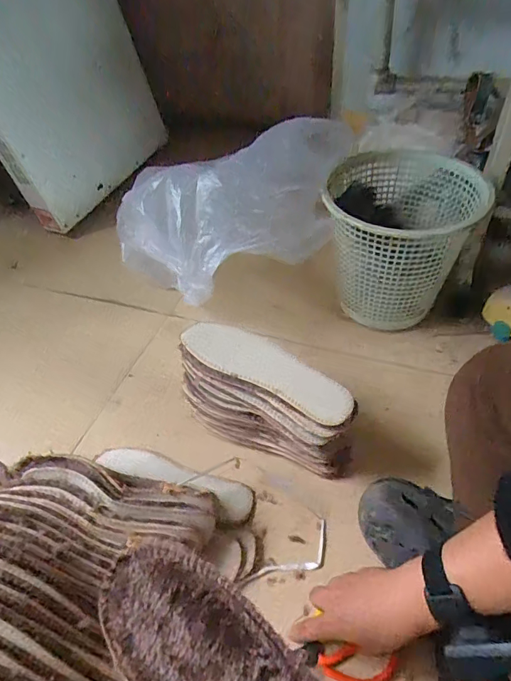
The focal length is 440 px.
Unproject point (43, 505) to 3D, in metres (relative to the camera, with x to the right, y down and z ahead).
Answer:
(-0.243, 0.189, 0.503)

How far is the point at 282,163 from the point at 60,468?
509 mm

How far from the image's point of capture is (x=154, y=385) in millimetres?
740

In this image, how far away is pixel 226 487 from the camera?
0.617 m

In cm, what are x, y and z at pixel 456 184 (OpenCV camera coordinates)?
(34.7, -27.0, 75.7)

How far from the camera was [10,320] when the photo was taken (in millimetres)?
911

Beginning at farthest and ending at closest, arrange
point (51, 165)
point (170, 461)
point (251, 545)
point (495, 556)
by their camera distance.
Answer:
1. point (51, 165)
2. point (170, 461)
3. point (251, 545)
4. point (495, 556)

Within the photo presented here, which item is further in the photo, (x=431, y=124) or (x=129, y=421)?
(x=431, y=124)

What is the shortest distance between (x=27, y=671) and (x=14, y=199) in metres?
1.038

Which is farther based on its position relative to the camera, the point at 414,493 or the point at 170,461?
the point at 170,461

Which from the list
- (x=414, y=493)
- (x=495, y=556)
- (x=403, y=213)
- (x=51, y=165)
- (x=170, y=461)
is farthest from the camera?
(x=51, y=165)

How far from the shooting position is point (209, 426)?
65.7 centimetres

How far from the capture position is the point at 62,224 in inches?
41.61

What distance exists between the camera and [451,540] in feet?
1.284

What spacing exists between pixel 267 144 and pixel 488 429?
47.3cm

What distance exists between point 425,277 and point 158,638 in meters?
0.649

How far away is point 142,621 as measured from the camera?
0.281m

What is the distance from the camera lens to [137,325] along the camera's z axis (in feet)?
2.742

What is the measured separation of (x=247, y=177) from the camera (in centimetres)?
63.6

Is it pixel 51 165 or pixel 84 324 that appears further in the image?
pixel 51 165

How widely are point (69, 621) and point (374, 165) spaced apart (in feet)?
2.539

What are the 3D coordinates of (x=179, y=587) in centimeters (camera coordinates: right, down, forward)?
(-5.1, 16.7, 29.6)

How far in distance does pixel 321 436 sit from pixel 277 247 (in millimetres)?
338
